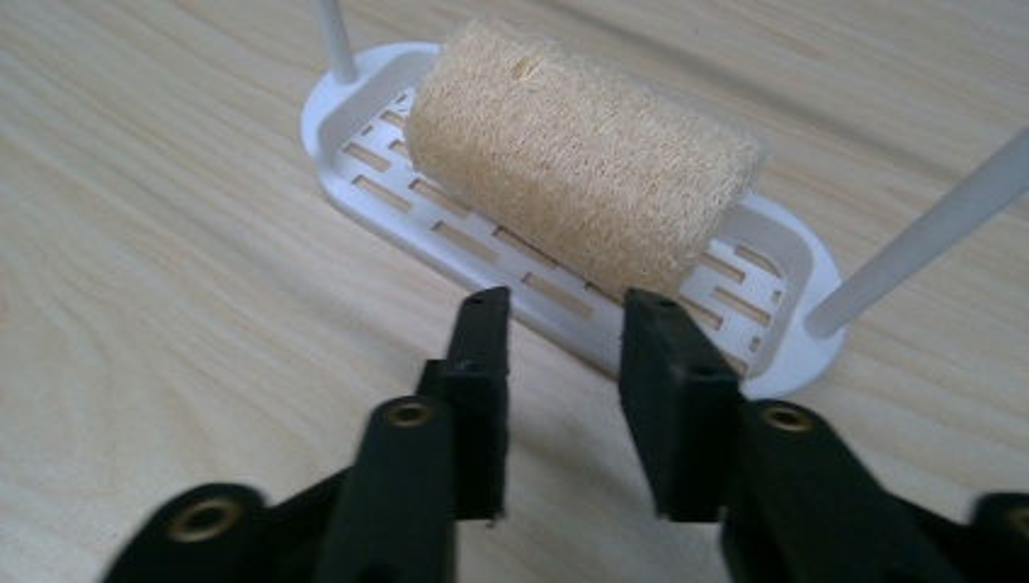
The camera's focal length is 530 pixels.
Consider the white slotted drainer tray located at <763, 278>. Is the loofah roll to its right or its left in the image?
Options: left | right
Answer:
left
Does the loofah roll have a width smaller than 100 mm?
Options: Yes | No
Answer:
Yes
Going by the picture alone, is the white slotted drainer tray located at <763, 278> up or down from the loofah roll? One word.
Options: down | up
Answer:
down
